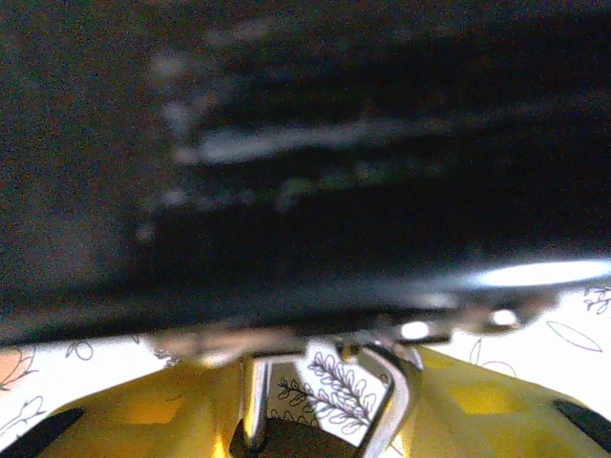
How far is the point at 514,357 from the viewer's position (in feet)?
0.301

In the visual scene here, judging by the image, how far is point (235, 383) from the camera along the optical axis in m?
0.083

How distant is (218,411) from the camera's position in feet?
0.232

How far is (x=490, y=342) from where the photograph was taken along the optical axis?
0.304 ft

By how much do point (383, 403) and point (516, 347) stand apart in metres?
0.036

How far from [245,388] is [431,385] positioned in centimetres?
4.3

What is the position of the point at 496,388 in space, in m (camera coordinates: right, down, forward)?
(0.035, 0.030, 0.069)

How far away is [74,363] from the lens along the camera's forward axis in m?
0.103

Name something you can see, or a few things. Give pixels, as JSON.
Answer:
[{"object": "tiny brass-coloured padlock", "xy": [252, 406]}]

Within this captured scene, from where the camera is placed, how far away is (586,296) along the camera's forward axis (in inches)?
3.62

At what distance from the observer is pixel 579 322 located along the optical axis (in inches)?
3.59

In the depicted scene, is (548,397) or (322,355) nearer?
(548,397)

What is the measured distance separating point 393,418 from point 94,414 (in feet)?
0.204

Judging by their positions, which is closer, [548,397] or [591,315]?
[548,397]

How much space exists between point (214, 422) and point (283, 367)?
3.1 cm

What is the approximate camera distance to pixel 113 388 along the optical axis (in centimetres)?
7.2

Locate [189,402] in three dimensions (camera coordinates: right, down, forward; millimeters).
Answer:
(-22, 32, 68)
